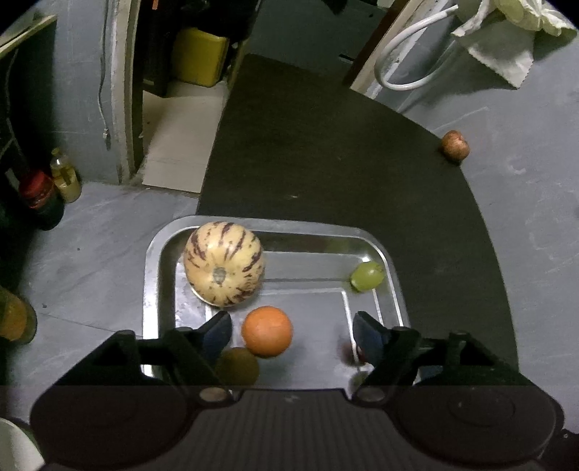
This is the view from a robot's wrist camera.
estimated 3D distance, the green fruit at pixel (366, 277) to the metal tray at pixel (310, 259): 4.9 cm.
depth of the green fruit at pixel (366, 277): 21.5 cm.
the melon_width: 4.8 cm.
the green fruit at pixel (366, 277) measured width: 2.9 cm.
